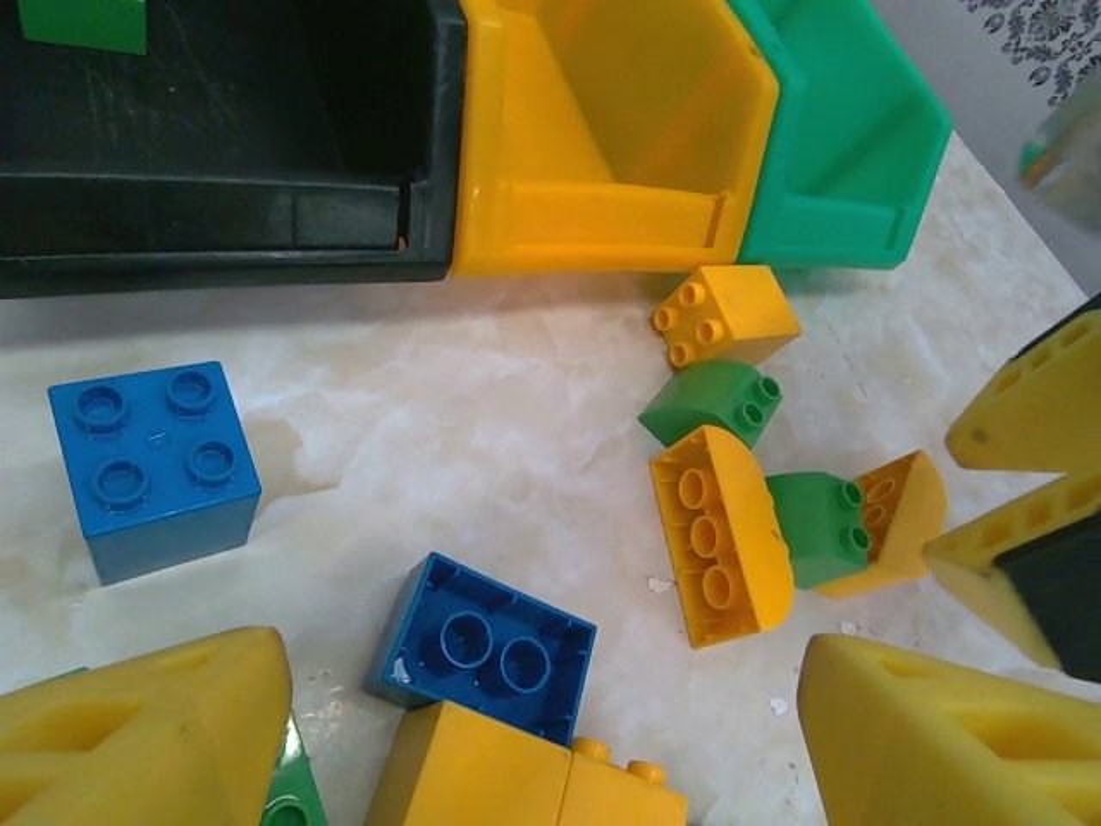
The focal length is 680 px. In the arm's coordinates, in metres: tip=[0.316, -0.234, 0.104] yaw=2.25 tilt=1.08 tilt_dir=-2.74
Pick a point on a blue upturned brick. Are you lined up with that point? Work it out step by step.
Blue upturned brick: pixel (487, 646)
Spot straight below the gripper: (373, 734)
Gap right in the picture ≈ 0.019 m
Gap up in the picture ≈ 0.018 m
Picture right, in the arm's axes = (cos(yaw), sin(yaw)) = (cos(2.25), sin(2.25)) = (-0.628, 0.778)
Picture up, in the arm's axes = (-sin(yaw), cos(yaw)) = (-0.778, -0.628)
Move = gap right · picture right + gap up · picture up = 0.019 · (-0.628, 0.778) + 0.018 · (-0.778, -0.628) = (-0.026, 0.003) m
Goal = tip + move = (0.316, -0.234) + (-0.026, 0.003) = (0.290, -0.231) m
Distance to move = √((-0.026)² + 0.003²) = 0.026 m
Lined up (within 0.02 m)? 0.026 ≥ 0.02, so no
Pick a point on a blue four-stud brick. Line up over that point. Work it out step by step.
Blue four-stud brick: pixel (155, 465)
Spot straight below the gripper: (373, 734)
Gap right in the picture ≈ -0.059 m
Gap up in the picture ≈ 0.040 m
Picture right, in the arm's axes = (cos(yaw), sin(yaw)) = (cos(2.25), sin(2.25)) = (-0.628, 0.778)
Picture up, in the arm's axes = (-sin(yaw), cos(yaw)) = (-0.778, -0.628)
Move = gap right · picture right + gap up · picture up = -0.059 · (-0.628, 0.778) + 0.040 · (-0.778, -0.628) = (0.006, -0.071) m
Goal = tip + move = (0.316, -0.234) + (0.006, -0.071) = (0.322, -0.305) m
Distance to move = √(0.006² + (-0.071)²) = 0.071 m
Lined up already (within 0.02 m)? 0.071 ≥ 0.02, so no
